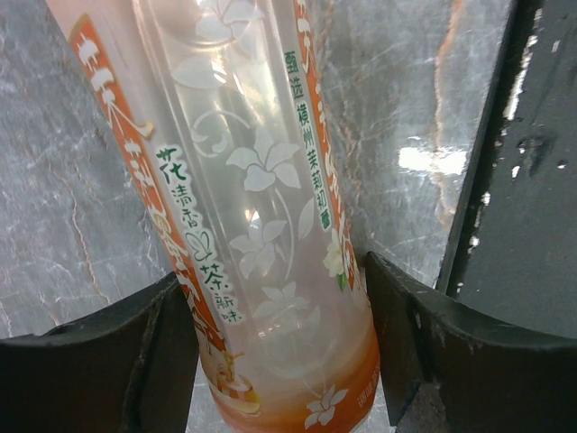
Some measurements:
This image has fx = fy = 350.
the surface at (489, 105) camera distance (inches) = 4.9
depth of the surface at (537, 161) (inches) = 5.1
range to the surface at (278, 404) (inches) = 3.9
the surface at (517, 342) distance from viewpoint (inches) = 2.5
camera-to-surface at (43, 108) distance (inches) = 5.3
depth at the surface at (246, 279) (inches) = 3.4
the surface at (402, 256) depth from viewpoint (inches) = 5.9
